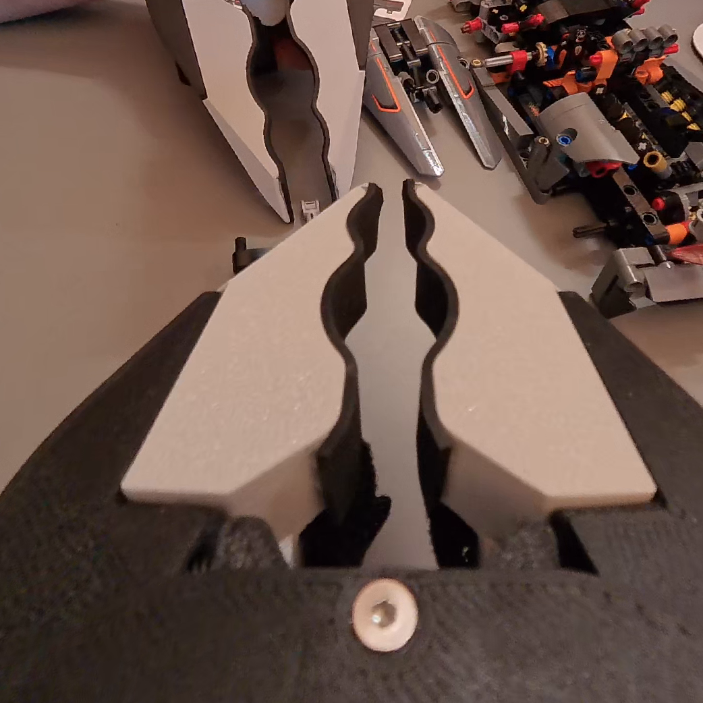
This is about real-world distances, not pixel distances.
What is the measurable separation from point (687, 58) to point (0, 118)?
0.405 metres

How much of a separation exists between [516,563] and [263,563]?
26 millimetres

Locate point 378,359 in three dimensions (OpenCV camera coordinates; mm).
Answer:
(12, 0, 225)

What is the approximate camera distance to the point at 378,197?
127mm

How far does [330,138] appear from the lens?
0.749 ft

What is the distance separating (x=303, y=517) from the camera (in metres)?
0.080

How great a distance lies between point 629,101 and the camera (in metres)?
0.241

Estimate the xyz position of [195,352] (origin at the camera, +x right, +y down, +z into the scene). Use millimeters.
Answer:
(-23, -1, 86)

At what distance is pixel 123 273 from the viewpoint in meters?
0.246

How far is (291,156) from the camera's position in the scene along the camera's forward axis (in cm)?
27.2

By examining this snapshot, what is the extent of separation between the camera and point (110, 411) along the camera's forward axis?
3.10 inches

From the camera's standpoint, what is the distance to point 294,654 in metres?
0.054

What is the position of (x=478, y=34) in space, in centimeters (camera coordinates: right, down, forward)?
(8.0, -20.0, 30.2)

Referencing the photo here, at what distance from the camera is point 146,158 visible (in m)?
0.274
